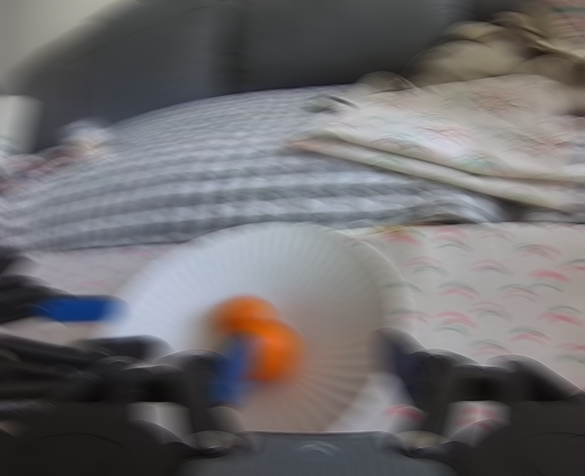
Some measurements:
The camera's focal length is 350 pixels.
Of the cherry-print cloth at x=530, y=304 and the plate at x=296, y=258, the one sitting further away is the plate.
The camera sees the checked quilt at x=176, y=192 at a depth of 400 mm.
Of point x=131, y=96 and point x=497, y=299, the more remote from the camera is point x=131, y=96.
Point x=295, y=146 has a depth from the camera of 382 mm.
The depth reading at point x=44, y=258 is 456 mm.
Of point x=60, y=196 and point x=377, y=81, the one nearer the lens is point x=60, y=196.
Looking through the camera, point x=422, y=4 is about 597 mm away.
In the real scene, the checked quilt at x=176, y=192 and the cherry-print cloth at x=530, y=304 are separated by 378 mm, point to point.
